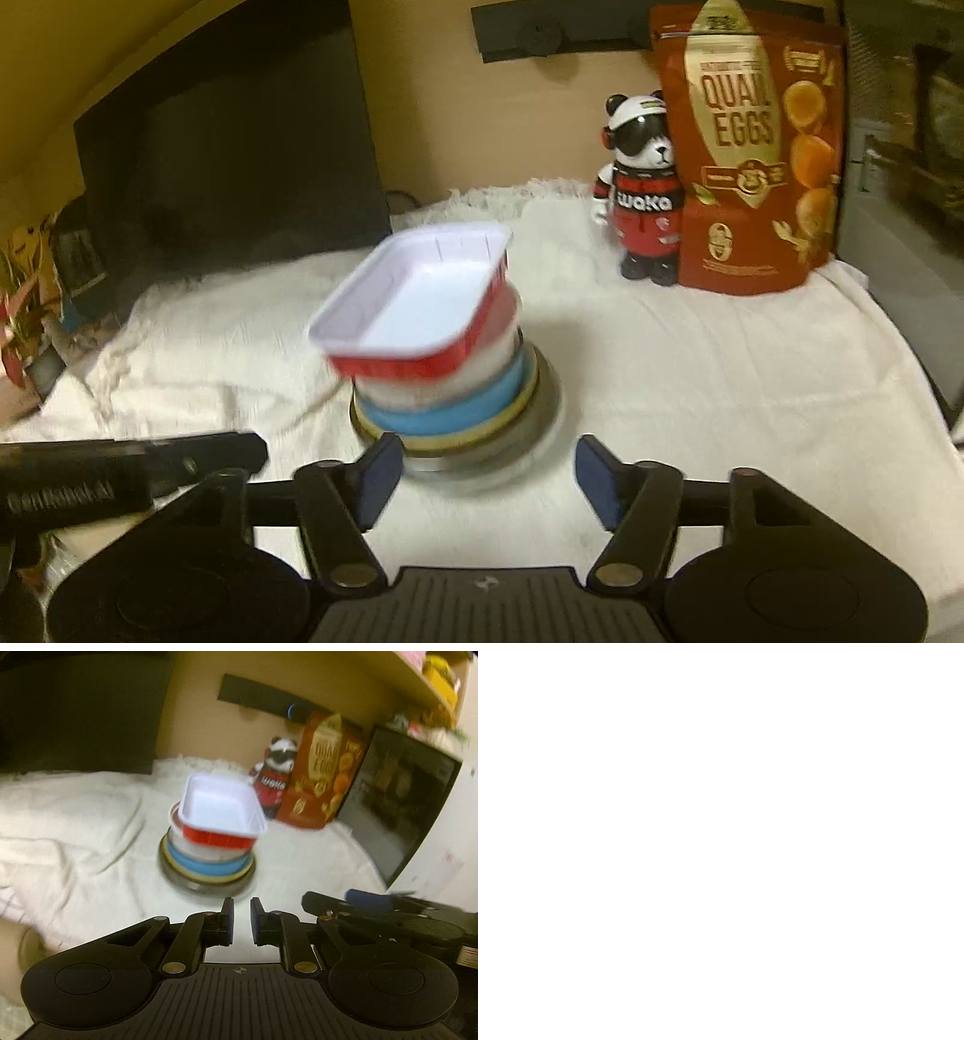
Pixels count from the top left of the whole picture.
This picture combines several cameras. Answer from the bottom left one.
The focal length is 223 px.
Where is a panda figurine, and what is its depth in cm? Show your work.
Pixel: (276, 777)
Endpoints: (252, 770), (288, 782)
Span in pixels = sqrt((288 - 252)**2 + (782 - 770)**2) = 38 px
True span ~ 10.9 cm
Distance from the camera = focal length * true span / span in pixels = 223 * 10.9 / 38 = 64.0 cm
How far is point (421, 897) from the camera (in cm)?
55.5
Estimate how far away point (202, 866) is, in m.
0.341
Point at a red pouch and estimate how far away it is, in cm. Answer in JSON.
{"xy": [325, 770], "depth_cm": 56.7}
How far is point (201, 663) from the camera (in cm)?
46.0
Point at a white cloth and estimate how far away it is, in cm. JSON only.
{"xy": [74, 837], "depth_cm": 37.3}
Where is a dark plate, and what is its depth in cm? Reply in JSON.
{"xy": [205, 887], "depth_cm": 35.0}
